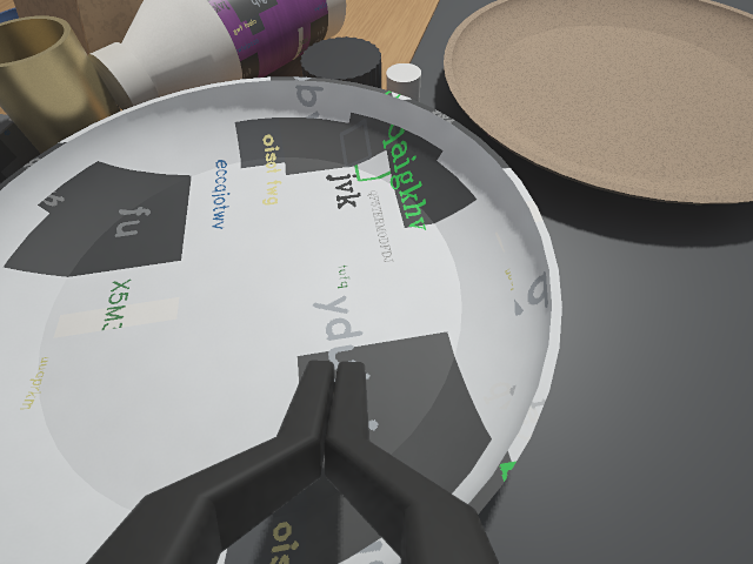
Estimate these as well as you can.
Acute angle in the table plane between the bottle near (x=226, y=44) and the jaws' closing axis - 51°
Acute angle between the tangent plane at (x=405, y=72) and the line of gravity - 90°
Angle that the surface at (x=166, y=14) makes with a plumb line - 54°
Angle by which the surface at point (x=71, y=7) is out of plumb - 20°
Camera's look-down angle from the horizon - 56°
